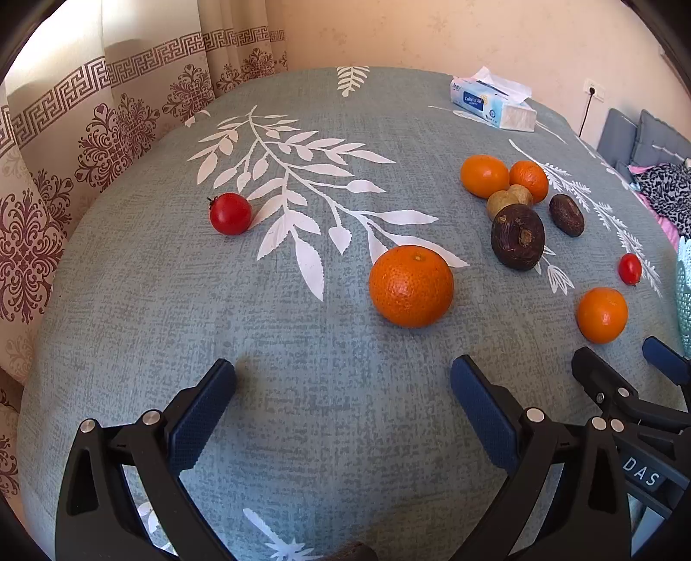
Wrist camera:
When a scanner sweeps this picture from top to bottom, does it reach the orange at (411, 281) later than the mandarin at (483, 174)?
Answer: yes
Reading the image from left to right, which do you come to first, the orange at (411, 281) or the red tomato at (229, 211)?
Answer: the red tomato
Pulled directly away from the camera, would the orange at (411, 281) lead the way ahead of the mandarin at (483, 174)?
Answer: no
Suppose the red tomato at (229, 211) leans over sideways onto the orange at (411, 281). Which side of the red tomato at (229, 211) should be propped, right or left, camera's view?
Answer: right
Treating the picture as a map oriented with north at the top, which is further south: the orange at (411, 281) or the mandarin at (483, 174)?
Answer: the orange
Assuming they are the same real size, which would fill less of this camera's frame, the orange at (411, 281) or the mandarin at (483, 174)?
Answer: the mandarin
